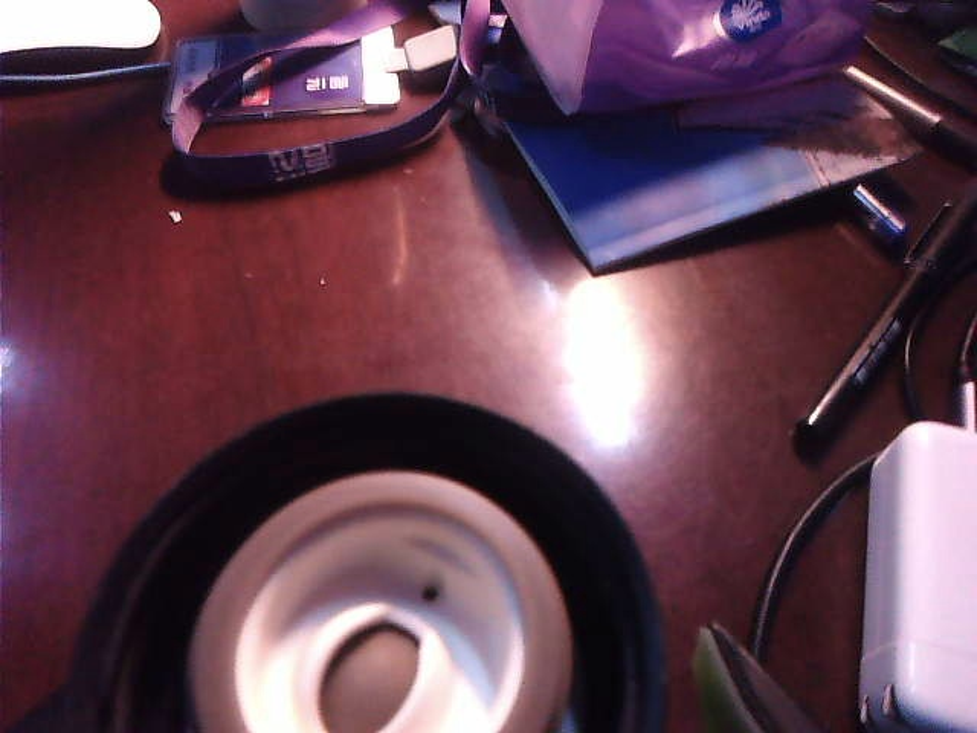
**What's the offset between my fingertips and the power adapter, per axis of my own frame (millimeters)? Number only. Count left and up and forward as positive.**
(-99, -54, 32)

